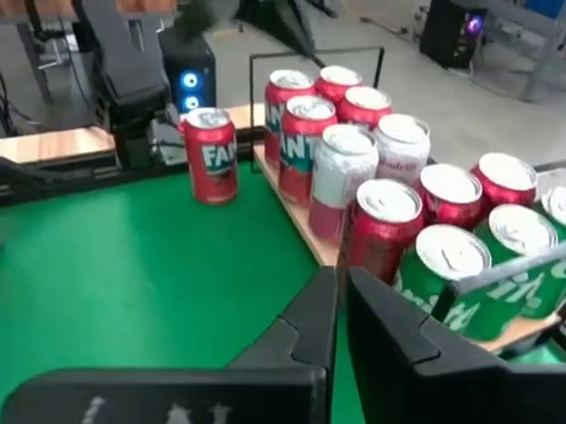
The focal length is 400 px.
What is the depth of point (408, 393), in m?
0.06
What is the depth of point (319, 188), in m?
0.41
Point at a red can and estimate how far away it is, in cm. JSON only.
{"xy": [209, 128], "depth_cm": 48.3}
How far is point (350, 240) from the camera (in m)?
0.34
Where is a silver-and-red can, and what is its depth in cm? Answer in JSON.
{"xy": [365, 105], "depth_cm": 45.9}
